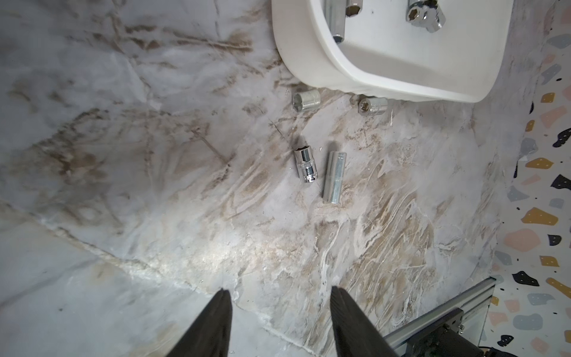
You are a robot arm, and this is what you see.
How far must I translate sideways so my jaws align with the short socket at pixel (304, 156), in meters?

My estimate is 0.019 meters right.

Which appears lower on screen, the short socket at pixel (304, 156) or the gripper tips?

The gripper tips are lower in the photo.

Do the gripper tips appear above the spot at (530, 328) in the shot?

Yes.

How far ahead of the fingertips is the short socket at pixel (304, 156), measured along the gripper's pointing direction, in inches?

4.1 inches in the pointing direction.

